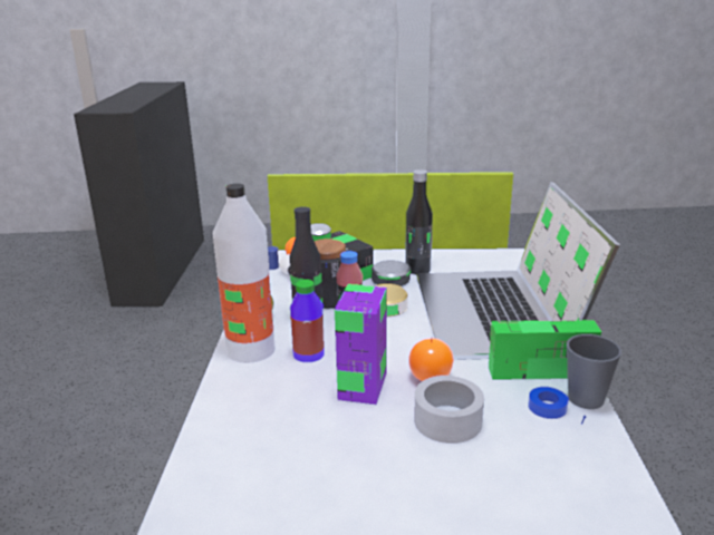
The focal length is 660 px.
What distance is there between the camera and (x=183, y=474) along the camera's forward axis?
905 mm

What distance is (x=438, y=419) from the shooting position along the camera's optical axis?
941mm

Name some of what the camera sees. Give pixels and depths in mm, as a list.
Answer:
- bottle (307, 324): 1123 mm
- box (533, 348): 1071 mm
- cup (589, 372): 985 mm

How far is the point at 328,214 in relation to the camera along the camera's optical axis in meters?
1.88

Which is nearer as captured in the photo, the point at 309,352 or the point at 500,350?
the point at 500,350

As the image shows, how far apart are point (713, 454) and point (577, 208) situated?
51.25 inches

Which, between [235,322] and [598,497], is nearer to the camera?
[598,497]

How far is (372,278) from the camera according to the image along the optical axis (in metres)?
1.44

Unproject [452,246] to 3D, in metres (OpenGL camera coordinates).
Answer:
(0.277, 0.060, -1.910)

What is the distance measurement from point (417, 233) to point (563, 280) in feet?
1.12

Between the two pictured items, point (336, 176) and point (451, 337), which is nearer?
point (451, 337)

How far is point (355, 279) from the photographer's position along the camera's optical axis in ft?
4.06

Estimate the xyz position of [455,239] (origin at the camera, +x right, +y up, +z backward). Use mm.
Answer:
(285, 82, -1899)

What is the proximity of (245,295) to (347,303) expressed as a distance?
199 mm

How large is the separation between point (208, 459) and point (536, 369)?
0.54 m

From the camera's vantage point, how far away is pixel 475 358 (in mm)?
1153

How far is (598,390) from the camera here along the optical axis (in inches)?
39.39

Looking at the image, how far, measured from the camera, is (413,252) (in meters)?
1.46
